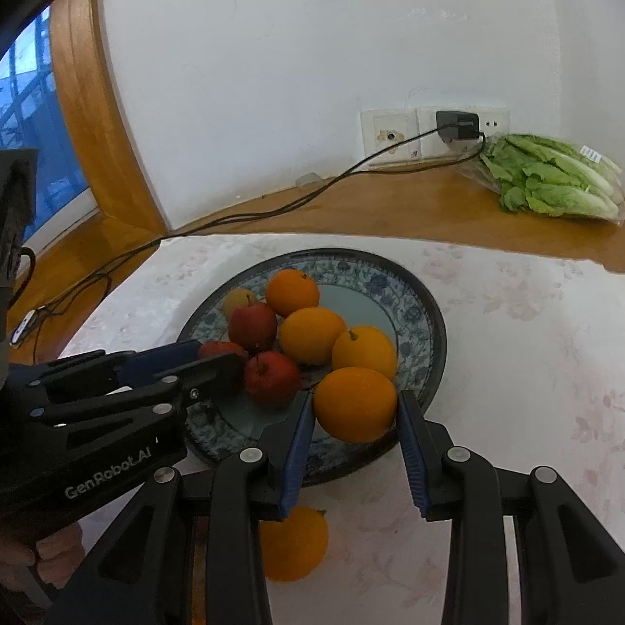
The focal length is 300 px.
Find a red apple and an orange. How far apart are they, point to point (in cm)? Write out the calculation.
Red apple: pixel (272, 376), depth ≈ 13.8 cm
Orange: pixel (355, 400), depth ≈ 10.6 cm
Difference in the image plane ≈ 4.0 cm
Depth difference = 13.8 - 10.6 = 3.2 cm
Distance = sqrt(difference in the image plane^2 + depth difference^2) = sqrt(4.0^2 + 3.2^2) = 5.1 cm
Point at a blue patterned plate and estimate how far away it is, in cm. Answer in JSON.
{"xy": [368, 289], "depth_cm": 20.6}
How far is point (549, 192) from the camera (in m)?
0.261
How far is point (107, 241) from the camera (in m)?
0.346
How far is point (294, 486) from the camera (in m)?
0.074
